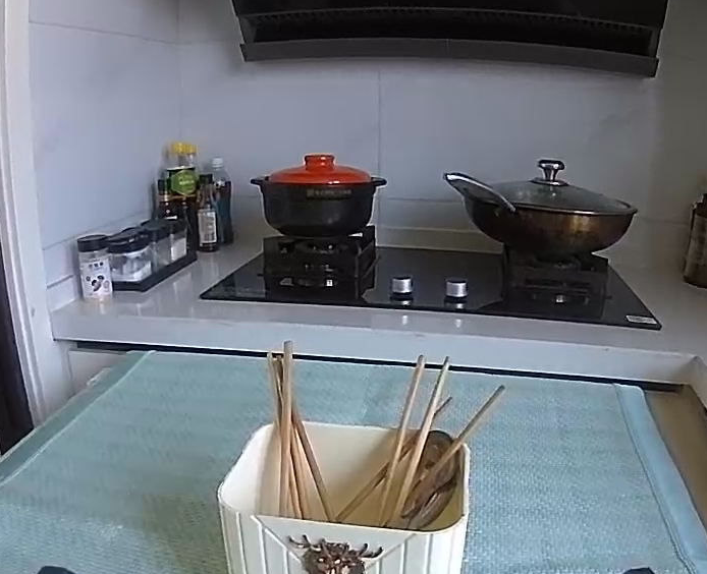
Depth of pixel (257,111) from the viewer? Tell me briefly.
The camera is 141.7 cm from pixel (257,111).

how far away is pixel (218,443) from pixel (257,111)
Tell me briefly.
Around 94.1 cm.

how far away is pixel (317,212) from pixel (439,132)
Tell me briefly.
Just about 41.3 cm.

